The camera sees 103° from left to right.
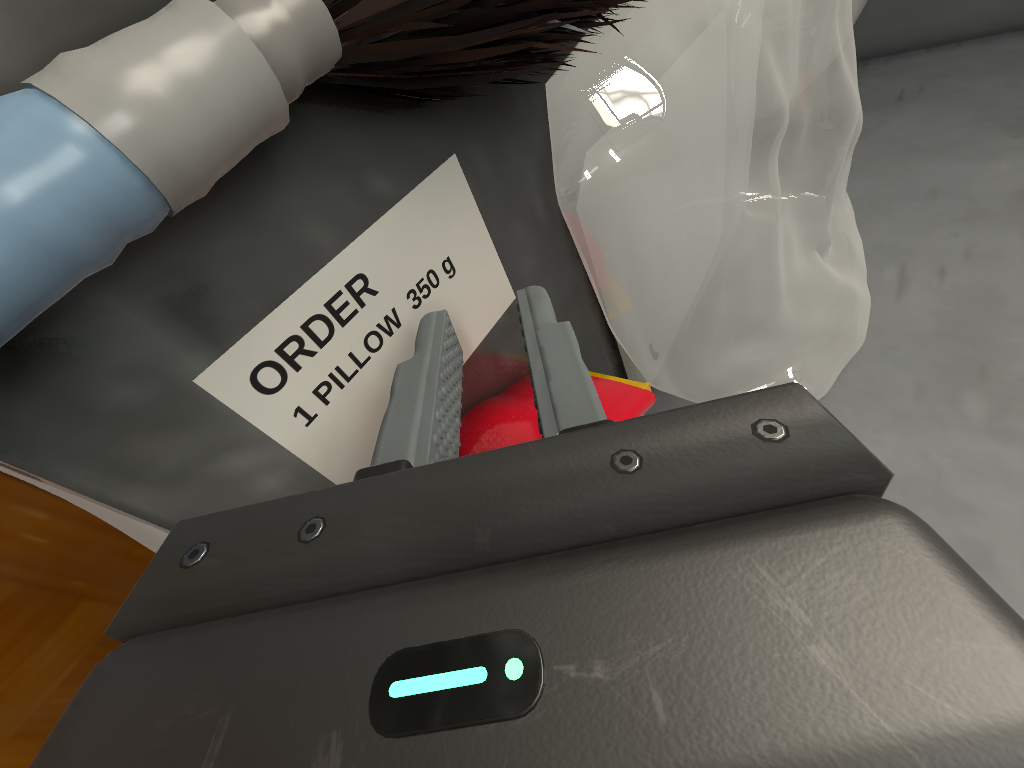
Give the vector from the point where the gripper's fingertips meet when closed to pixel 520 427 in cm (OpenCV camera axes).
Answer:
(1.3, 4.3, 3.6)

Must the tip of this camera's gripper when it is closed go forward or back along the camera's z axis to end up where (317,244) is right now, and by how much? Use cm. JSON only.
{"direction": "back", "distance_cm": 1.9}

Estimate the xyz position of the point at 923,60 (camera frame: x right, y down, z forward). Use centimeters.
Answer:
(65.6, -51.6, 64.5)

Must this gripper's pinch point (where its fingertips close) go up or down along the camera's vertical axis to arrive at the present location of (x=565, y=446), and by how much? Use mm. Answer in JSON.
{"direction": "down", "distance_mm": 33}

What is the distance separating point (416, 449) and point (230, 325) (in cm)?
7.2

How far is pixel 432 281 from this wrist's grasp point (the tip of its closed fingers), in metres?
0.039

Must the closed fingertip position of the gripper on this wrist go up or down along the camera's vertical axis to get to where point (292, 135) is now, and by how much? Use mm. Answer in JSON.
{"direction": "up", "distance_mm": 50}

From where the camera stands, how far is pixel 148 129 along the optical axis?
76 mm

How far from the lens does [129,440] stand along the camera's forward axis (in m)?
0.105

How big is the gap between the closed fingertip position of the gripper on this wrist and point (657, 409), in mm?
296

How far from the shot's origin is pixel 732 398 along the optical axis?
0.211ft

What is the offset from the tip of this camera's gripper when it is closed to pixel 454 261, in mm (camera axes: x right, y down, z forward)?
(-17, -31, 29)

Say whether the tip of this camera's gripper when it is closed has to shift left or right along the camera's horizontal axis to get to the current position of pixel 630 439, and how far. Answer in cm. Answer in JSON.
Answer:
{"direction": "right", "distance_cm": 2.7}

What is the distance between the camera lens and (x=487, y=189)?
0.186 m

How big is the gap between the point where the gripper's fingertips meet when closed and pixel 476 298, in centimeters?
4.9

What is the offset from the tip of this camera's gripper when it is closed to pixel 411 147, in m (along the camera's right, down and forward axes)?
(-0.029, -0.065, 0.000)

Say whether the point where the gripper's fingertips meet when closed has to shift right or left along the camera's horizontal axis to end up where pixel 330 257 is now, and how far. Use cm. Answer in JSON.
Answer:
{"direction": "left", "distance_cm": 5.2}

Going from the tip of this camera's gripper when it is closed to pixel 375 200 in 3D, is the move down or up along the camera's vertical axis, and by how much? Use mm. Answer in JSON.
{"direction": "up", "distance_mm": 42}

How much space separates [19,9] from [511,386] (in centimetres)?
19.5

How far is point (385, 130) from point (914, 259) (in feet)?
1.730
